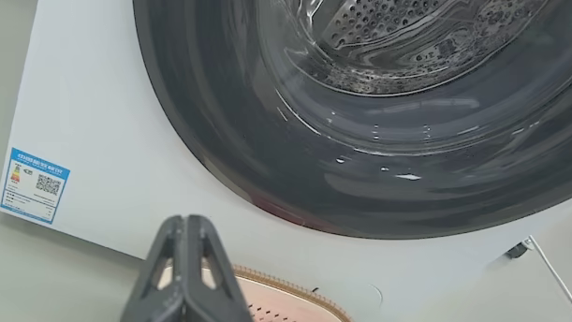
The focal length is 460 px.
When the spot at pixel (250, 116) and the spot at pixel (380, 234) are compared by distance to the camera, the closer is the spot at pixel (250, 116).
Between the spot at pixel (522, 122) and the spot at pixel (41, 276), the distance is 553 millimetres.
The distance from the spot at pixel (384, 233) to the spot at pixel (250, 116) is 208 millimetres.
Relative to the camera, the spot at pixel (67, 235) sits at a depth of 577 millimetres.
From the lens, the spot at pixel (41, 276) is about 512 millimetres away.
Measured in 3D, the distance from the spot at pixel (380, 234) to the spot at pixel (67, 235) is 401 millimetres.
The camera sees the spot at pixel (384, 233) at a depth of 542 millimetres.
